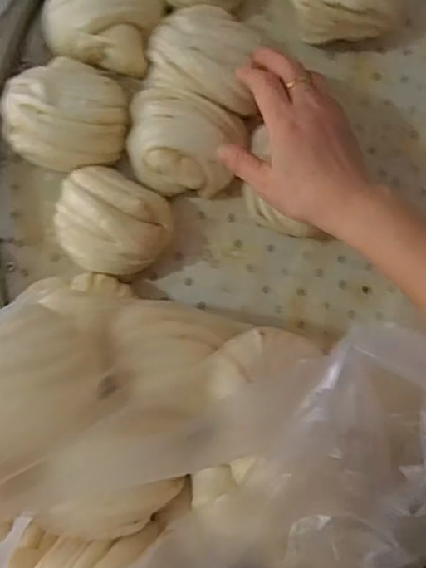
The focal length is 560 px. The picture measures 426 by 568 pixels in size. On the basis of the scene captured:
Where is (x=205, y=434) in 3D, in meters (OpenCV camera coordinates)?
(-0.004, 0.090, 0.332)

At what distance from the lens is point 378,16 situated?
0.474m

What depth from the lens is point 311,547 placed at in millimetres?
271

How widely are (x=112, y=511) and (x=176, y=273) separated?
228mm

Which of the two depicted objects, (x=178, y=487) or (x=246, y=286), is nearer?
(x=178, y=487)

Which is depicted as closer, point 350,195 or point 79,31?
point 350,195

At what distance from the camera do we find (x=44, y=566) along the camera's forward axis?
37.6cm

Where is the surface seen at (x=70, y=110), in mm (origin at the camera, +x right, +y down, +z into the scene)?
(-113, -140, 474)

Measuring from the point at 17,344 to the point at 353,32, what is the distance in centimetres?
38.0

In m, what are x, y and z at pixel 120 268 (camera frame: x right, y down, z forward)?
(-0.077, -0.013, 0.488)

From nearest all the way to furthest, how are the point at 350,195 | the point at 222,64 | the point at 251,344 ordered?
the point at 251,344
the point at 350,195
the point at 222,64

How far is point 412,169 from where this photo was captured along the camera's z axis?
51.4 cm

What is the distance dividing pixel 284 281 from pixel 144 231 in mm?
134

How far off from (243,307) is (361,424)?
0.856 ft

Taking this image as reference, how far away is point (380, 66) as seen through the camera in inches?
20.43

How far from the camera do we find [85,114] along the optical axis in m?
0.476

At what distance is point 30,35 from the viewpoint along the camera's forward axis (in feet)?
1.723

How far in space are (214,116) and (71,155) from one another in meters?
0.123

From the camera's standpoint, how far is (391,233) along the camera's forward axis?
0.372 metres

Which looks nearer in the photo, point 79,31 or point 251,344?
point 251,344

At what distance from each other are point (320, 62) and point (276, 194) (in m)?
0.185

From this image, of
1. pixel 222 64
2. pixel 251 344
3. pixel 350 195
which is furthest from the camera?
pixel 222 64

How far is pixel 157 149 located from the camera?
1.544ft
